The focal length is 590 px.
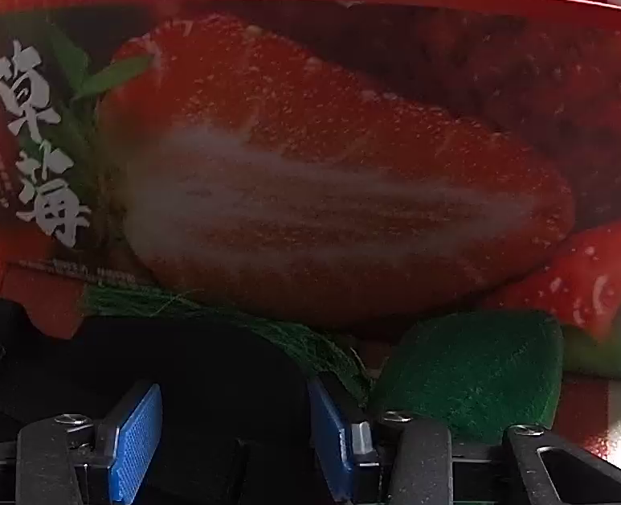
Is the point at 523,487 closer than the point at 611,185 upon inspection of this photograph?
Yes

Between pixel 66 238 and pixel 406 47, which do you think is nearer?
pixel 406 47

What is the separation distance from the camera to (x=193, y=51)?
166mm

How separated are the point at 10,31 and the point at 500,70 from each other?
15.8 centimetres

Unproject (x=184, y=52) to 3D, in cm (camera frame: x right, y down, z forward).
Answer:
(-3.6, -5.9, 16.7)

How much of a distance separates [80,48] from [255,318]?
118mm

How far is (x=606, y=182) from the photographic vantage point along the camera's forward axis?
0.154m

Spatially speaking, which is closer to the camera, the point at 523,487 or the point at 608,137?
the point at 523,487

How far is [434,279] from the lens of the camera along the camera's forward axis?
193mm

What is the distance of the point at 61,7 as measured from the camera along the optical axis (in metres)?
0.168

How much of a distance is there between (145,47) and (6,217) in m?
0.121

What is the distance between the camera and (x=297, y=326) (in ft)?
0.734

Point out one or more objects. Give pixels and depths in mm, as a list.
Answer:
- box [345, 140]: 171 mm

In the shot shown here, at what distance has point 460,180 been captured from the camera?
16.8cm

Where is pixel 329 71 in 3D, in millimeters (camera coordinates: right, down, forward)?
(6, -49, 159)

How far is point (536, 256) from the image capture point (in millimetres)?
176

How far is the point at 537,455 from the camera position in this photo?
0.083 meters

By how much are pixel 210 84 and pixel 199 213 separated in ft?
0.166
